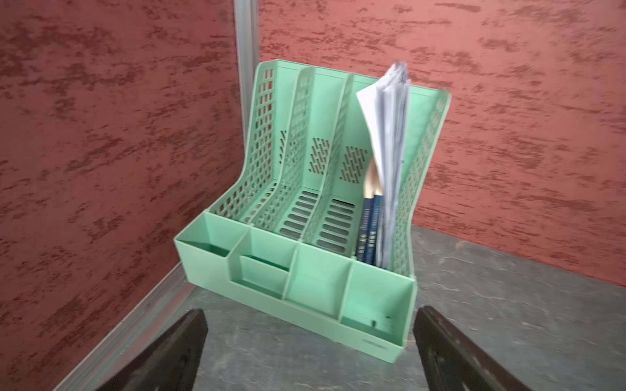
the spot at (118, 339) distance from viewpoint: 300mm
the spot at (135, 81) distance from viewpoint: 278mm
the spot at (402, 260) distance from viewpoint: 338mm
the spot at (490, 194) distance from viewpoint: 458mm
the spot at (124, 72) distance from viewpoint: 265mm
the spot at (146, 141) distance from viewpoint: 310mm
